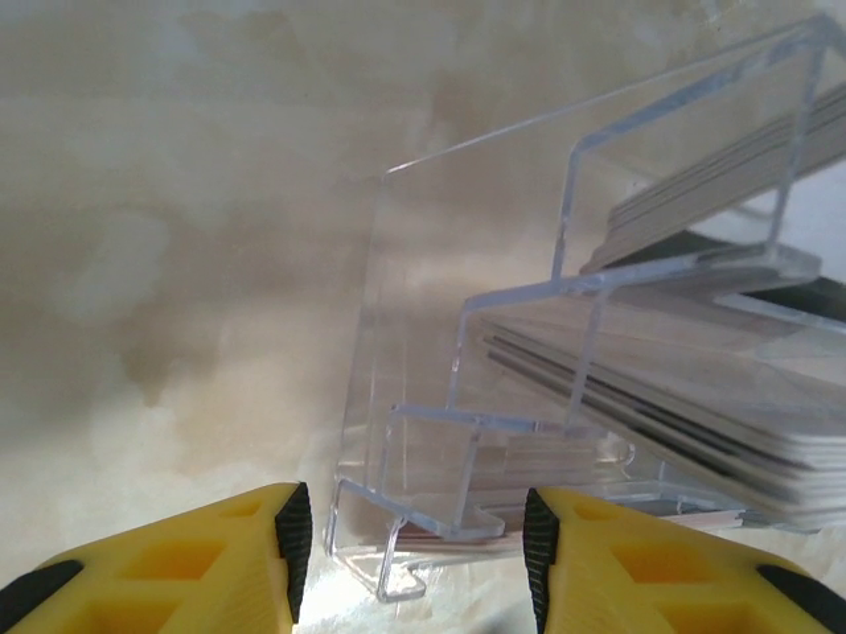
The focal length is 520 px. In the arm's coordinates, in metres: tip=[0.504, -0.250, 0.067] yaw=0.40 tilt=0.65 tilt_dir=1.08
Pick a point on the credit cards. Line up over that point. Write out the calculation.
Credit cards: pixel (661, 410)
Going straight down, the gripper lands at: (325, 444)
Offset right in the image ≈ 0.011 m
Offset up in the image ≈ 0.024 m
Image right, in the arm's axes = (cos(yaw), sin(yaw)) = (cos(0.40), sin(0.40)) = (0.921, 0.389)
Image up, in the arm's axes = (-sin(yaw), cos(yaw)) = (-0.389, 0.921)
Move = offset right * image right + offset up * image up = 0.011 * (0.921, 0.389) + 0.024 * (-0.389, 0.921) = (0.001, 0.026) m
New position = tip + move = (0.504, -0.250) + (0.001, 0.026) = (0.505, -0.224) m
Distance to move = sqrt(0.001^2 + 0.026^2) = 0.026 m
Lined up before moving (within 0.02 m)? 0.026 >= 0.02, so no
